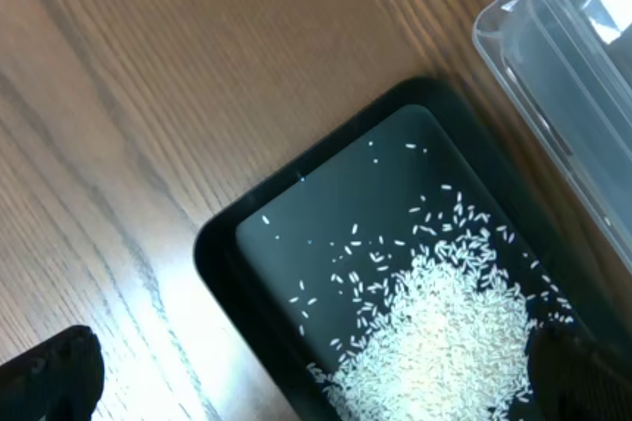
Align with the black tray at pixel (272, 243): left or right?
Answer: left
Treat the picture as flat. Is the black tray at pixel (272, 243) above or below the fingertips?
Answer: above
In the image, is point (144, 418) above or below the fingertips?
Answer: below
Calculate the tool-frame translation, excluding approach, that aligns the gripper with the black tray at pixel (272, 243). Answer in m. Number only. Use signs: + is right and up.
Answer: (-0.025, -0.109)
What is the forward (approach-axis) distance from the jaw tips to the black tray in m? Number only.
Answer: 0.202
